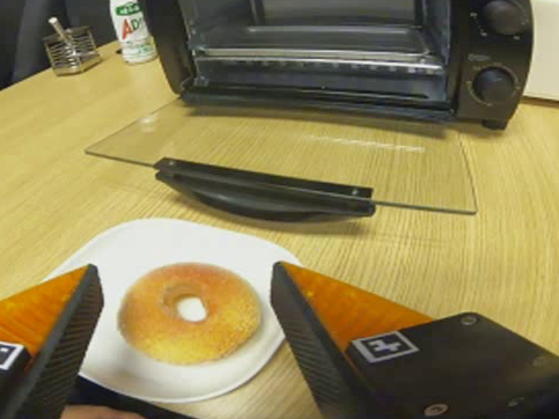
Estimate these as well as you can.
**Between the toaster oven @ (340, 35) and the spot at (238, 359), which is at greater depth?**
toaster oven @ (340, 35)

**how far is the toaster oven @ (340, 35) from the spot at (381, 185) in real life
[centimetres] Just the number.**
24.0

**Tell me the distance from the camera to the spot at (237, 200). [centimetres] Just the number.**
23.5

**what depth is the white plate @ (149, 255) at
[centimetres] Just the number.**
22.6

